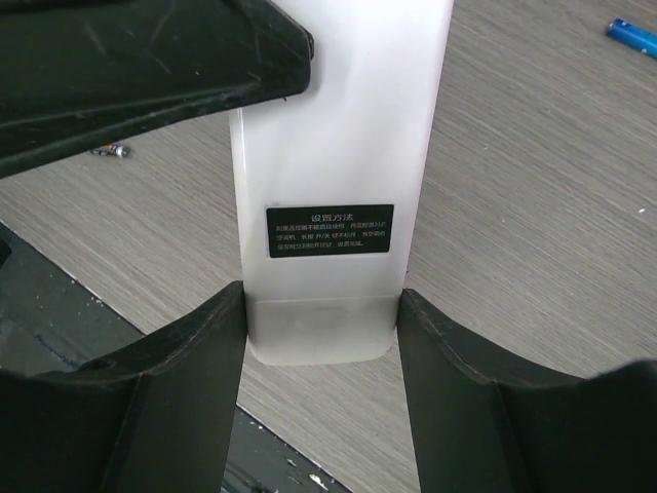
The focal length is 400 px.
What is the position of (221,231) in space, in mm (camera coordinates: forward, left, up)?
(314, 85, 11)

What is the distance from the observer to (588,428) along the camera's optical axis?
4.5cm

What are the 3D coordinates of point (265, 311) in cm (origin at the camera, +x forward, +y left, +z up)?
(13.2, 2.1, -2.1)

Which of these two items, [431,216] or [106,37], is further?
[431,216]

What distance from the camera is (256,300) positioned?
0.130 m

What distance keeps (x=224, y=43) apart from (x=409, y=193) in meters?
0.061

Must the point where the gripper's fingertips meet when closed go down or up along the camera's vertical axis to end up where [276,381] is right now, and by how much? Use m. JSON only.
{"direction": "down", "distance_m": 0.087}

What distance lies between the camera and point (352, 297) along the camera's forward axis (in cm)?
13.2

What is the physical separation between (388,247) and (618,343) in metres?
0.249

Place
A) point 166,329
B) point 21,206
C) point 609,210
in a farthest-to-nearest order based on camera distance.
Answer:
point 21,206
point 609,210
point 166,329

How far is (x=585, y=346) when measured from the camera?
0.919ft

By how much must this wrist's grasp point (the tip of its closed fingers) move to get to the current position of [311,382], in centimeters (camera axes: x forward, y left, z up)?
(15.8, 1.1, -8.7)

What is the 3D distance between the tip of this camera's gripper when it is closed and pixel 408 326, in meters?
0.037

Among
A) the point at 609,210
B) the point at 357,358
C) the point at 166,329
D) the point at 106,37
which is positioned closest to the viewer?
the point at 106,37

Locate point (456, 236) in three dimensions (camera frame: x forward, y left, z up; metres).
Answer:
(0.290, -0.091, 0.007)

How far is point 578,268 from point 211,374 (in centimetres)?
27.1

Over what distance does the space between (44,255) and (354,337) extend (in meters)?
0.318

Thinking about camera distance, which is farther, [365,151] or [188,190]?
[188,190]

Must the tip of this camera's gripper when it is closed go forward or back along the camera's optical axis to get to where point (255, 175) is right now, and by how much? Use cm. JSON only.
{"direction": "back", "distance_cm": 4.1}

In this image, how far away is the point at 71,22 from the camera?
2.78 inches

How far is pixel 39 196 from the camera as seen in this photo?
33.6 centimetres

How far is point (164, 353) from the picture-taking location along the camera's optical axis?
83 mm

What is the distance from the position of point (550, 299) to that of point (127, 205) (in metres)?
0.331

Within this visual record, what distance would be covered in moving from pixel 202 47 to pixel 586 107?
287 millimetres

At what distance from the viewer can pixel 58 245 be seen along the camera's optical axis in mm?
335

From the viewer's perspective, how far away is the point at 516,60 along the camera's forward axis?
0.922ft
